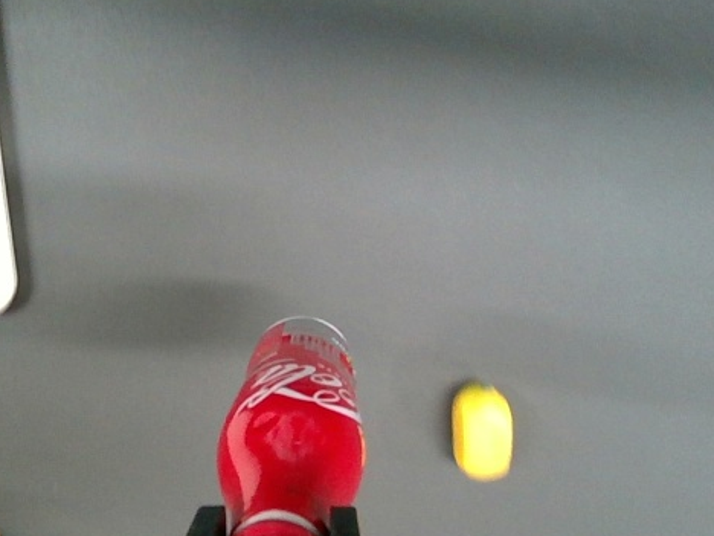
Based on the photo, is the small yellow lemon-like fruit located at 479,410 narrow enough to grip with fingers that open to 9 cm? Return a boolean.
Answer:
true
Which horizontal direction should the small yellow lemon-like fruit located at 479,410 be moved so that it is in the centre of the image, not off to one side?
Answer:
left
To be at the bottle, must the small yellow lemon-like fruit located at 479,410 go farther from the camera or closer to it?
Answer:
closer
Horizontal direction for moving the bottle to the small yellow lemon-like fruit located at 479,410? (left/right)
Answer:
right
